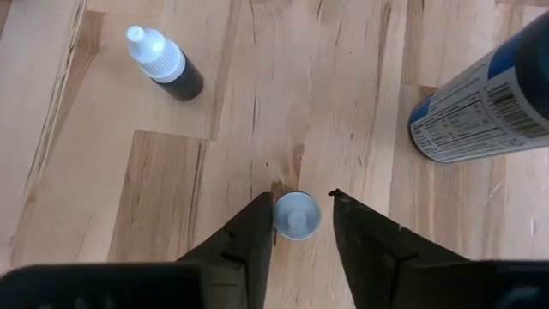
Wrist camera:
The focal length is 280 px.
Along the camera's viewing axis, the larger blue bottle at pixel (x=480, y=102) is 0.084 m out.
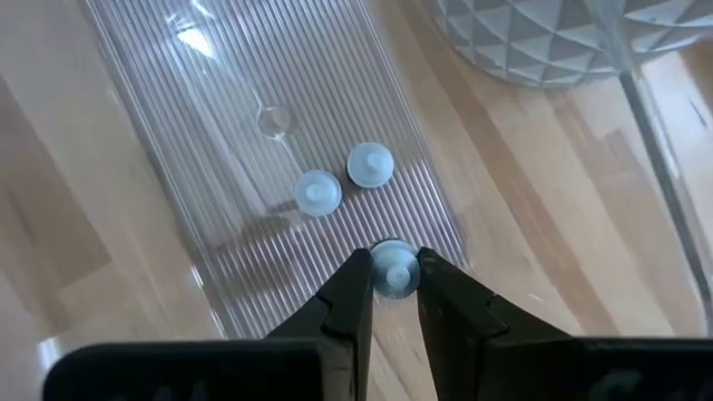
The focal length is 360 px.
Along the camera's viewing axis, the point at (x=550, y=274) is 0.181 m out.
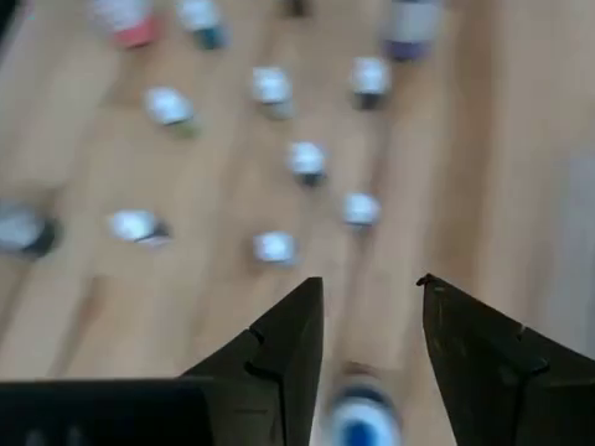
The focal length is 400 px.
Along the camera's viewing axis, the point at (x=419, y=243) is 0.266 m out.
